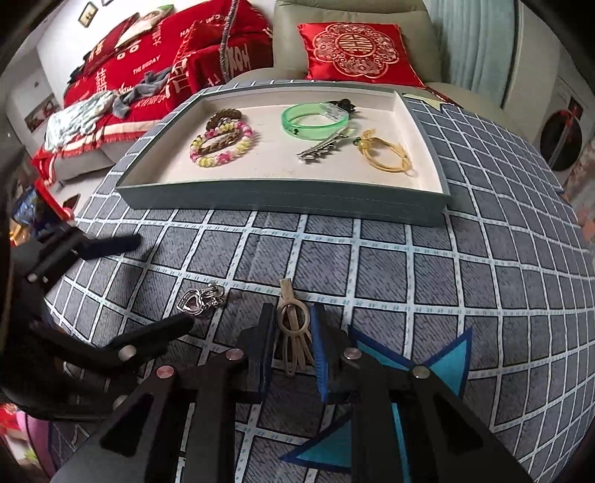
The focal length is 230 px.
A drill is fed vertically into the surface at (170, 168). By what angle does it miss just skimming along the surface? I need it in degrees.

88

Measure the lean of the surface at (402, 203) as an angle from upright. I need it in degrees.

2

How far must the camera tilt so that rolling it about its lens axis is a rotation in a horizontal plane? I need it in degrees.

34

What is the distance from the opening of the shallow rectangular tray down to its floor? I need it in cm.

3

